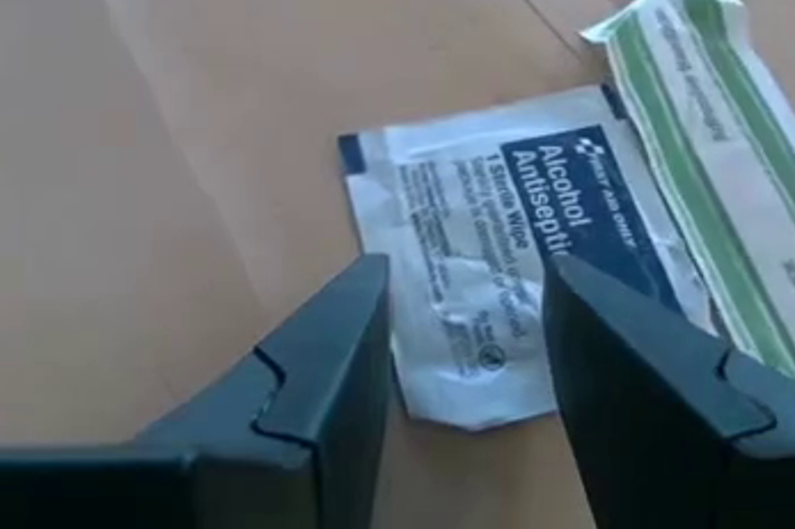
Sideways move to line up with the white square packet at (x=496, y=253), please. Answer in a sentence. The TCP must translate sideways to align with the white square packet at (x=496, y=253), by 4 millimetres right.
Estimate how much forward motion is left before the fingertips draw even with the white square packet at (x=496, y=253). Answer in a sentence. Projected onto the approach axis, the distance from the fingertips to the white square packet at (x=496, y=253) comes to 16 millimetres.
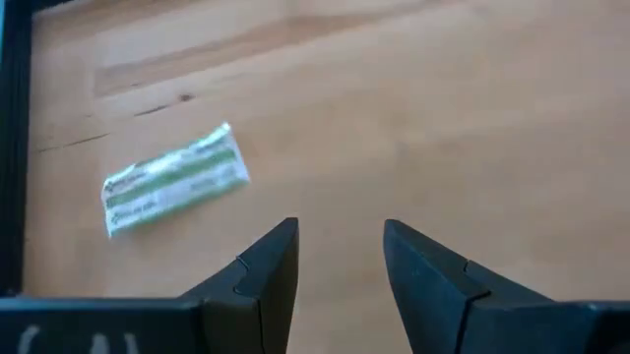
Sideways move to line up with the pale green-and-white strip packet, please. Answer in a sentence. The TCP must translate sideways to align with the pale green-and-white strip packet, by 100 millimetres left.
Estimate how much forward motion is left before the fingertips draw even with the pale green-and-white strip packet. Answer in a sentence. Projected onto the approach axis, the distance from the fingertips to the pale green-and-white strip packet comes to 91 millimetres.
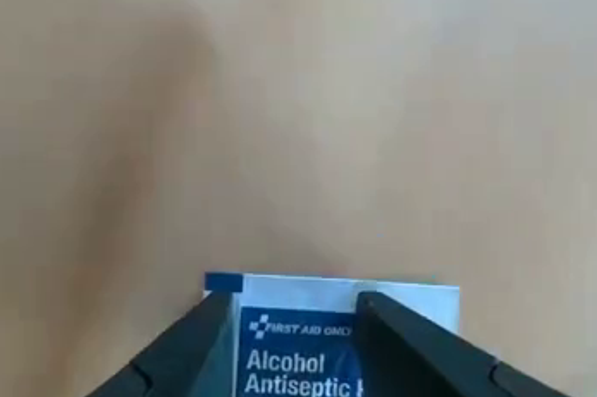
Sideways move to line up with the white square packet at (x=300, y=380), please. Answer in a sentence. The TCP must translate sideways to align with the white square packet at (x=300, y=380), by 1 millimetre left.
